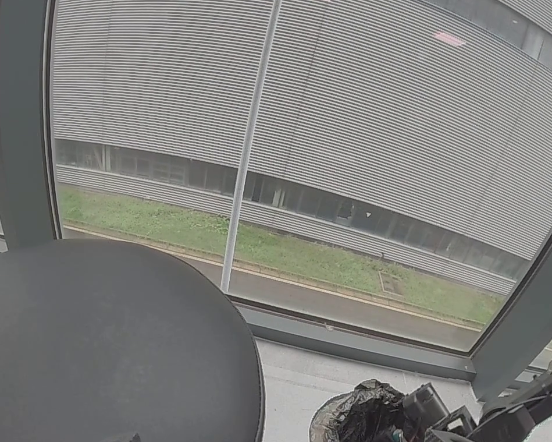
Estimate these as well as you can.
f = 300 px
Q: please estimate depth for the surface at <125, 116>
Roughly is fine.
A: Roughly 68cm from the viewpoint.
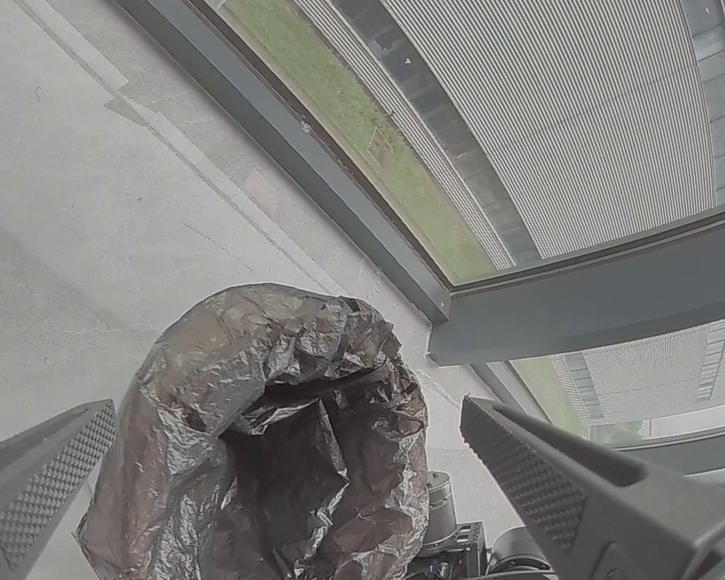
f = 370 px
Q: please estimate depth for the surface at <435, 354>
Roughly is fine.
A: Roughly 82cm from the viewpoint.
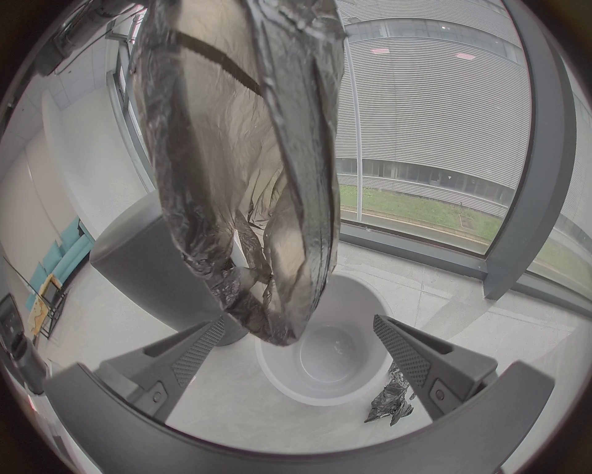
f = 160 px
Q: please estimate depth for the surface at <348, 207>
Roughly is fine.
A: Roughly 70cm from the viewpoint.
